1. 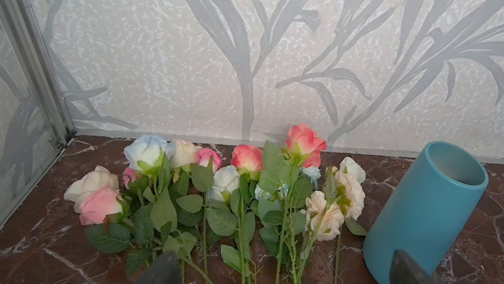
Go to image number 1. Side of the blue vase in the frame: right.
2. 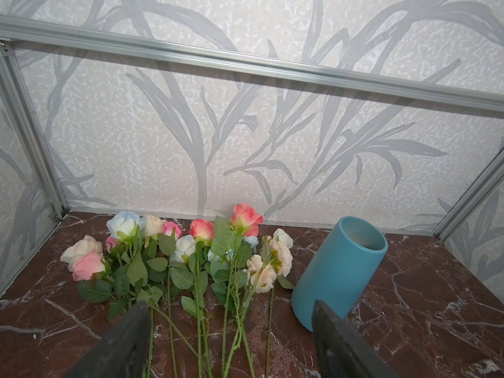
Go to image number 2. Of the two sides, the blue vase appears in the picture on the right.
